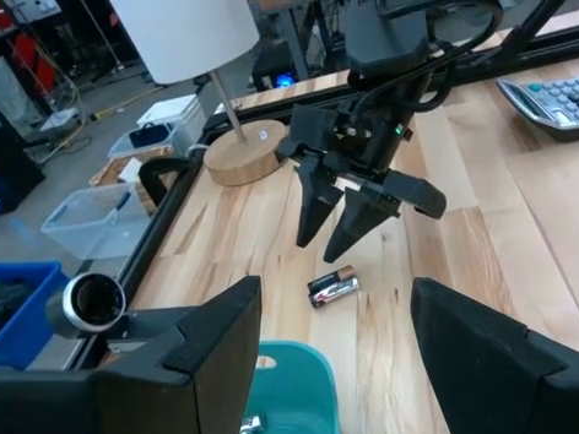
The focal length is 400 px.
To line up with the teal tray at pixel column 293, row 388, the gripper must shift left.
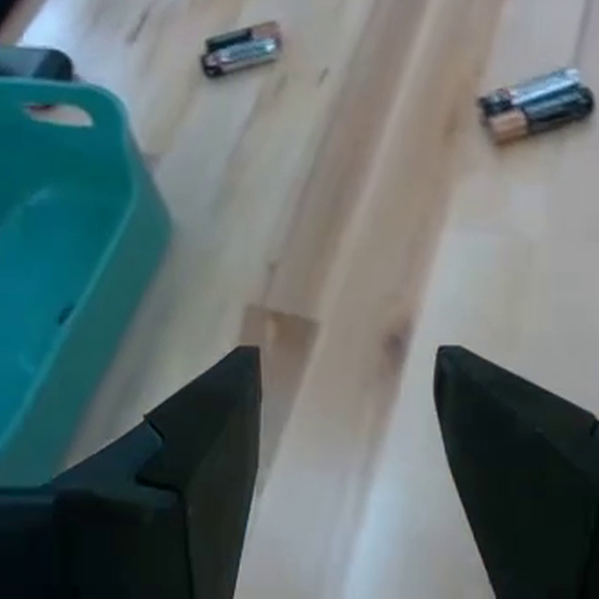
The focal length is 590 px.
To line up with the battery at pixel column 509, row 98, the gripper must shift right.
